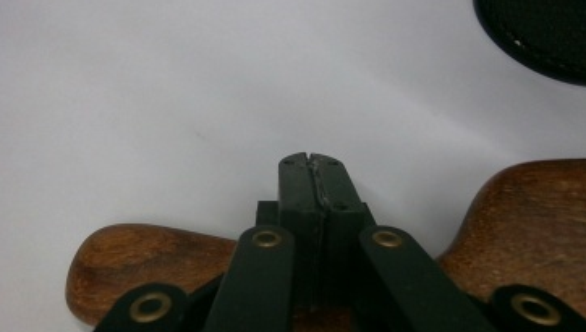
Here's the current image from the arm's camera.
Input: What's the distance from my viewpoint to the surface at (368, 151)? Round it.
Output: Maybe 13 cm.
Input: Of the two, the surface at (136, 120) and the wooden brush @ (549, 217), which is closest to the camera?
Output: The wooden brush @ (549, 217) is the nearer one.
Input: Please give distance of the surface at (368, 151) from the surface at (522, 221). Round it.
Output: I get 6 cm.
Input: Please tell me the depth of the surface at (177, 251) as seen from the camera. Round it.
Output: Close to 9 cm.
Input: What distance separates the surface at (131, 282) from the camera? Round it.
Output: I'd estimate 8 cm.
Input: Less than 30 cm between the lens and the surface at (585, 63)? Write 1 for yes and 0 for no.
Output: 1
